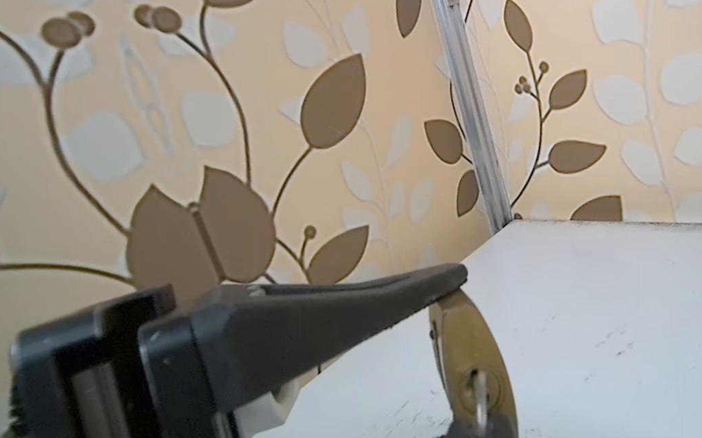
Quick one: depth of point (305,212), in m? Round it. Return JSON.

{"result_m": 0.65}

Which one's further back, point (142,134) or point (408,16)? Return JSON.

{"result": "point (408,16)"}

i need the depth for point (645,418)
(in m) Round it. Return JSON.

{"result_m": 0.32}

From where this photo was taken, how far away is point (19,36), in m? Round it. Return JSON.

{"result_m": 0.50}

